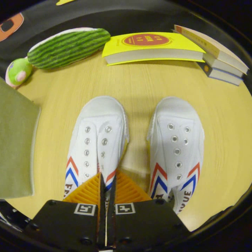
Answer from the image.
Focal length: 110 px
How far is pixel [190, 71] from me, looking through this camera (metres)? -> 0.242 m
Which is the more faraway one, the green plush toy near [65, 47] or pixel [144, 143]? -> the green plush toy near [65, 47]
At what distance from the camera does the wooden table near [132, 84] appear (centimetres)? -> 23.0 cm
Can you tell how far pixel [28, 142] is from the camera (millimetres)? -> 182 mm
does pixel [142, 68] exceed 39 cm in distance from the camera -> no
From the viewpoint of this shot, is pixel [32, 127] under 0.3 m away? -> yes
